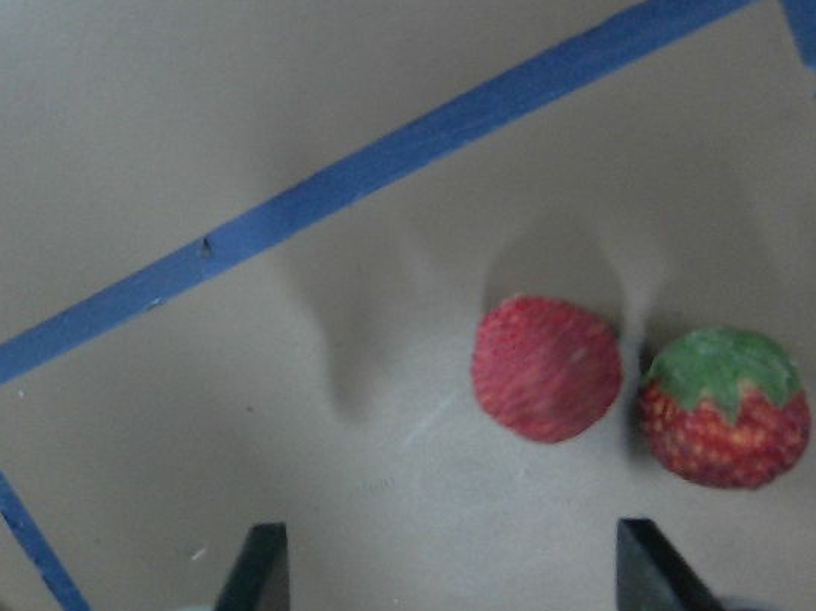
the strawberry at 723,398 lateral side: right
